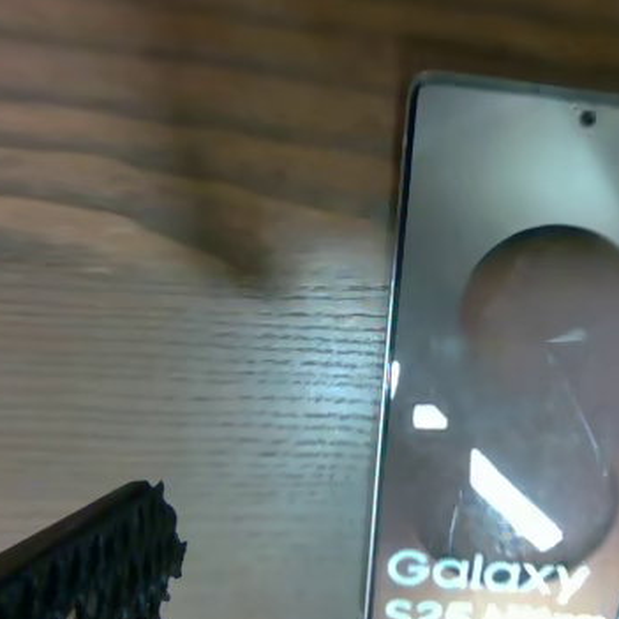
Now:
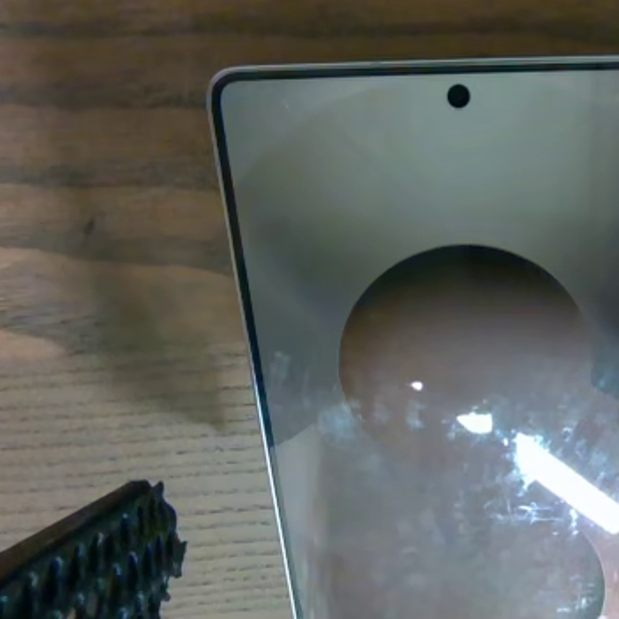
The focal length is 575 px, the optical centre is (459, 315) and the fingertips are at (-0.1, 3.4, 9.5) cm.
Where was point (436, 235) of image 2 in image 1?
[551, 215]
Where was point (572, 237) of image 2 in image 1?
out of view
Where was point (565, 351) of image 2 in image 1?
out of view
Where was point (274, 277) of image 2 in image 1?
[425, 232]
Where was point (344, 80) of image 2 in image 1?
[511, 95]
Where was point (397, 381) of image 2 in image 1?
[500, 321]
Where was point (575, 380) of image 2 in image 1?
out of view
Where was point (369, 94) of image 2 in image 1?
[526, 108]
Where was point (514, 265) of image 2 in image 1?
[601, 245]
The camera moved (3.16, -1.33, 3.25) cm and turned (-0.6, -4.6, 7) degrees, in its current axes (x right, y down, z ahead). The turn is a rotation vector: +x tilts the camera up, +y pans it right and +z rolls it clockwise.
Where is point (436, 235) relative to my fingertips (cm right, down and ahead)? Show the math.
Same point in image 1: (551, 215)
Lens distortion: small
With the camera's turn undone = (551, 215) rotated by (0.6, 4.6, -7) degrees = (586, 194)
Parallax in x = 586 - 436 = 150 px
Pixels from centre = 586 - 459 = 127 px
Depth = (focal length * move right - pixels from centre * move ahead) / parallax = (575 * 3.16 - 127 * 3.25) / 150 = (1817 - 412.75) / 150 = 1404.25 / 150 = 9.4 cm
Right of the camera = (x - centre x) * depth / focal length = (436 - 459) * 9.4 / 575 = -0.4 cm
Down from the camera = (y - centre y) * depth / focal length = (235 - 315) * 9.4 / 575 = -1.3 cm
From the fingertips = (right, down, depth) - fingertips = (-0.4, -1.3, 9.4) - (-0.1, 3.4, 9.5) = (-0.3, -4.7, -0.1) cm
Would closing now pinch that exact spot? no
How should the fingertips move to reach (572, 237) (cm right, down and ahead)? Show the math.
Same point in image 1: out of view, so can't triangulate
Depth by eye: about 9.5 cm
Right of the camera = (x - centre x) * depth / focal length = (572 - 459) * 9.5 / 575 = 1.9 cm
Down from the camera = (y - centre y) * depth / focal length = (237 - 315) * 9.5 / 575 = -1.3 cm
From the fingertips = (right, down, depth) - fingertips = (1.9, -1.3, 9.5) - (-0.1, 3.4, 9.5) = (2.0, -4.7, 0.0) cm
Would closing now pinch that exact spot? no
